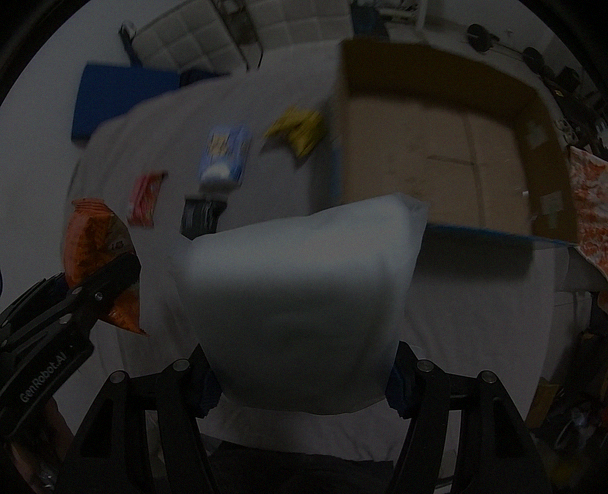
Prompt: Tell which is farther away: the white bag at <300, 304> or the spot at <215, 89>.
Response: spot at <215, 89>

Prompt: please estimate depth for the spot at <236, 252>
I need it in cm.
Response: 7.0

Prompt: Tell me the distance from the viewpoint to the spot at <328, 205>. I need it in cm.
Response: 29.4

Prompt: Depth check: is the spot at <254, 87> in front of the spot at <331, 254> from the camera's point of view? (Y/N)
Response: N

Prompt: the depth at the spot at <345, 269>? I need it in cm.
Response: 6.6

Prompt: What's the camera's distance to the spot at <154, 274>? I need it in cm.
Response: 33.2

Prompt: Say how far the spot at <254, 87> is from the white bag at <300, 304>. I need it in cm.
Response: 41.8

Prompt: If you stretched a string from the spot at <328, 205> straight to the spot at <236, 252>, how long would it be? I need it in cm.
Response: 23.9

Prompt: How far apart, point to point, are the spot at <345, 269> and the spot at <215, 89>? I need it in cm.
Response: 47.0

